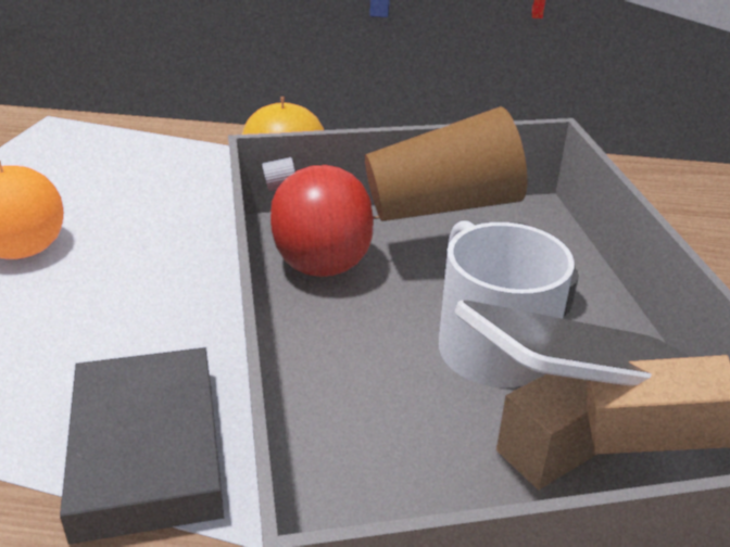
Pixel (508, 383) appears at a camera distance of 52.2 centimeters.
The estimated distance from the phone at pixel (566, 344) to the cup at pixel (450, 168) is 20.2 centimeters.
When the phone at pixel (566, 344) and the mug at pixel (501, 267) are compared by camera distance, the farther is the mug.
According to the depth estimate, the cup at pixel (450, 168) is 57.2 centimeters from the camera.
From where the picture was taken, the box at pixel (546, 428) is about 43.1 centimeters away.
